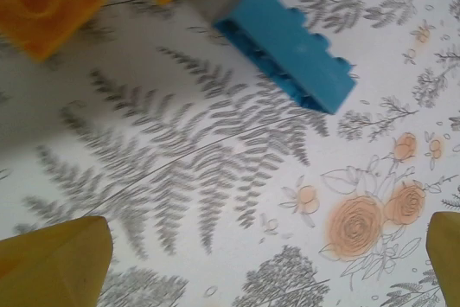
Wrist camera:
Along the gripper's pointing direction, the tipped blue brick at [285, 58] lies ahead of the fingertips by 6 centimeters.
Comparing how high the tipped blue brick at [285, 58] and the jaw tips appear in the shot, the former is higher.
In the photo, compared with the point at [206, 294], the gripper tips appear higher.
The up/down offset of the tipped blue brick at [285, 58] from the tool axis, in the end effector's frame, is 3 centimeters up.
